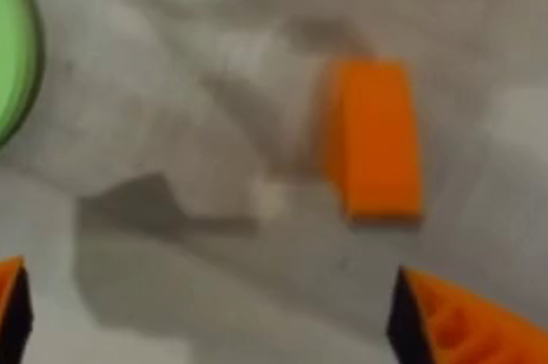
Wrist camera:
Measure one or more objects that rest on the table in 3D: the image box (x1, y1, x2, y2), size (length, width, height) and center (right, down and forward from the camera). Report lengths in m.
orange block: [324, 58, 424, 219]; [0.038, 0.024, 0.090]; [0.026, -0.017, 0.269] m

